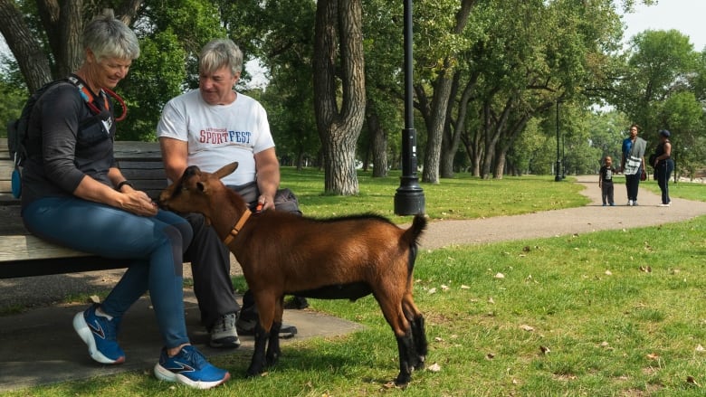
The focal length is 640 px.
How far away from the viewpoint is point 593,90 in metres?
45.8

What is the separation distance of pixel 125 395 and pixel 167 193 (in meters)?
1.11

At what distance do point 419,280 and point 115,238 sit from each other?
11.6ft

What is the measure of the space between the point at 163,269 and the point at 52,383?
83 cm

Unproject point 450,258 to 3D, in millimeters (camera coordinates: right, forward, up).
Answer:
(1171, 7684, -719)

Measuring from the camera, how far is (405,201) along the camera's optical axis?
1266 centimetres

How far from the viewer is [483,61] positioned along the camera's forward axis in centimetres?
3338

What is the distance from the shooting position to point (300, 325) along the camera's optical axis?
4844 mm

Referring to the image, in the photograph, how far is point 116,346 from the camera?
12.7ft

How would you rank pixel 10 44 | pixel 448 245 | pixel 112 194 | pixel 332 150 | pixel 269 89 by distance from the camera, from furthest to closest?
1. pixel 269 89
2. pixel 332 150
3. pixel 10 44
4. pixel 448 245
5. pixel 112 194

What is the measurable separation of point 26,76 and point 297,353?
1221 centimetres

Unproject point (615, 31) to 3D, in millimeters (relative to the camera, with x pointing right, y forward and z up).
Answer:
(16591, 40438, 10602)

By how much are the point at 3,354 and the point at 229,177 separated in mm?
1808

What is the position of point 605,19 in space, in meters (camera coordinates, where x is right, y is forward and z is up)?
(14.20, 35.84, 10.06)

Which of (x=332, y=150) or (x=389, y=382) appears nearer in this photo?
(x=389, y=382)

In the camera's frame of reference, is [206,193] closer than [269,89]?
Yes

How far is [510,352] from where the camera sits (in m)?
4.19

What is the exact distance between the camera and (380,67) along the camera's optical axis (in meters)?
29.3

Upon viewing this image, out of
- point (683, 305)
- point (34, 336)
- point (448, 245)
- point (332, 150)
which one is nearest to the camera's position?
point (34, 336)

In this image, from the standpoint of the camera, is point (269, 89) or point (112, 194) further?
point (269, 89)

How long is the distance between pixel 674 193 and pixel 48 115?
27079 millimetres

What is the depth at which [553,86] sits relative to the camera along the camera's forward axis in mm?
43500

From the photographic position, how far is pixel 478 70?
34625 mm
